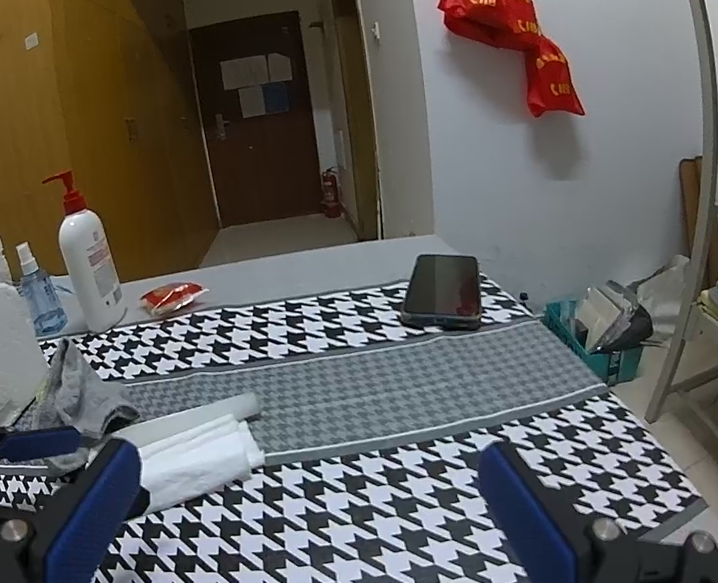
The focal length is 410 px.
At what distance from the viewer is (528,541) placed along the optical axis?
76 millimetres

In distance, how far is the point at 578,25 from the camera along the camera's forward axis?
3.811 ft

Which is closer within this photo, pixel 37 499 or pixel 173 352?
pixel 37 499

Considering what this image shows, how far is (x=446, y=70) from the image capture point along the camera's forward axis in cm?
119.5

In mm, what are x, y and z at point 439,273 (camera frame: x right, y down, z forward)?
(91, -21, 458)

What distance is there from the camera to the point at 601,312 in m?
1.42

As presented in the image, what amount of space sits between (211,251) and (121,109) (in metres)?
1.69

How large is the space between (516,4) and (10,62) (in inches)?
71.55

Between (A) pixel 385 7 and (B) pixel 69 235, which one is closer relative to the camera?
(B) pixel 69 235

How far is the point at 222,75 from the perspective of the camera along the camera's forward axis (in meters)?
3.30

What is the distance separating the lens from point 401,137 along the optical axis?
1603 mm

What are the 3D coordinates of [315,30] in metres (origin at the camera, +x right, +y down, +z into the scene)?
(-0.327, -2.463, 3.261)

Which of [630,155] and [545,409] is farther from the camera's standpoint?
[630,155]

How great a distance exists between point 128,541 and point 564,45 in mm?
1749

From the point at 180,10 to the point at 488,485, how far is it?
4086mm

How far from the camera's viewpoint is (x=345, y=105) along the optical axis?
106.77 inches

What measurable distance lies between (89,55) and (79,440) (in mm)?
1835

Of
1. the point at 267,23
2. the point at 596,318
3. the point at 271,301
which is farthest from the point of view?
the point at 267,23

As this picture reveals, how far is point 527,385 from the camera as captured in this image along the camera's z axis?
289 mm

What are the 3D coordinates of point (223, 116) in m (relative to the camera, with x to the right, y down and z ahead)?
(-1.224, -1.676, 3.453)

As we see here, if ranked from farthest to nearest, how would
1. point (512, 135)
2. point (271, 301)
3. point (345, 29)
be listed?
point (345, 29) → point (512, 135) → point (271, 301)

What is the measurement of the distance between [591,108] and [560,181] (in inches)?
13.72

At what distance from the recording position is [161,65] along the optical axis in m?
2.31
